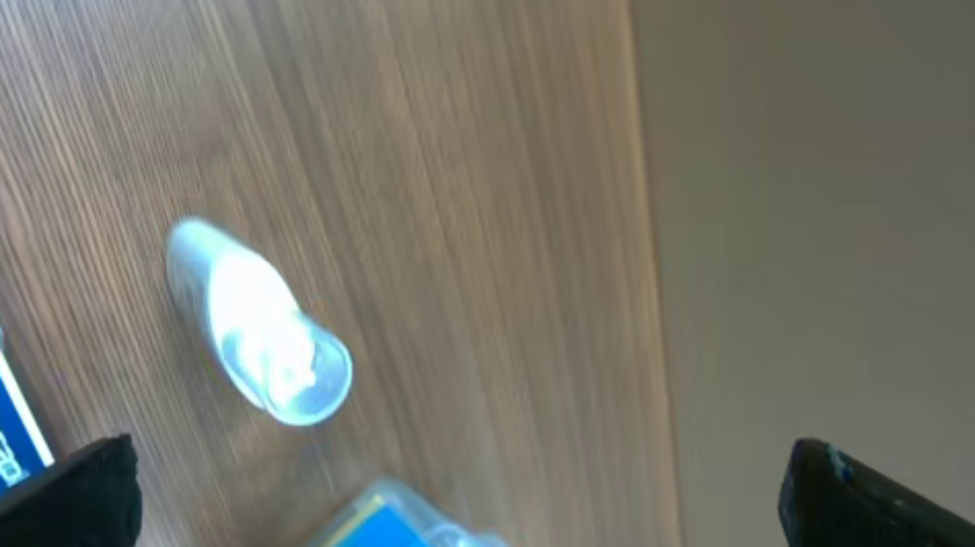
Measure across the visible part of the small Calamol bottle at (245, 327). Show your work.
Real size ≈ 3.5 cm
Edges: (214, 355), (289, 288)
Apparent size = √((289 − 214)² + (355 − 288)²) = 101 px
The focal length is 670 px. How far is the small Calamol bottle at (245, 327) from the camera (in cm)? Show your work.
Distance from the camera = focal length × real size ÷ apparent size = 670 × 3.5 ÷ 101 = 23.2 cm
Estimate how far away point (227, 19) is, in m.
0.31
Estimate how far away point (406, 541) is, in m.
0.34
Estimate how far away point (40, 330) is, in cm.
28.6
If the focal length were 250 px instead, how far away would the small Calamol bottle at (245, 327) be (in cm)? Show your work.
Distance from the camera = focal length × real size ÷ apparent size = 250 × 3.5 ÷ 101 = 8.7 cm
